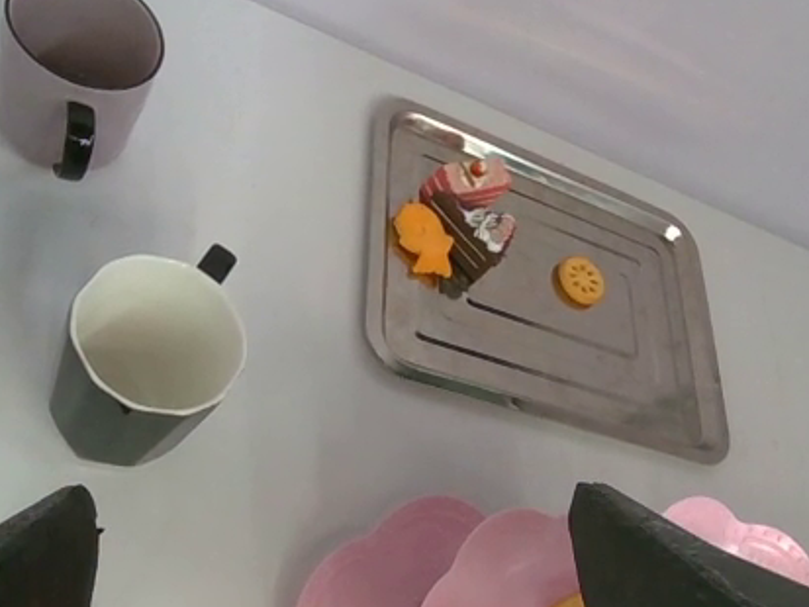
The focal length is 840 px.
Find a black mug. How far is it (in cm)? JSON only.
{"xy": [157, 337], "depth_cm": 45.4}
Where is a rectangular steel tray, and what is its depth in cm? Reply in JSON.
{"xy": [606, 367], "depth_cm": 69.4}
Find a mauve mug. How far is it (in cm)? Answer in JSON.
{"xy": [81, 44], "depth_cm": 52.6}
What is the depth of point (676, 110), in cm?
75.8
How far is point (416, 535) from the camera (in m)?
0.53
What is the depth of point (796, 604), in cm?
9.0
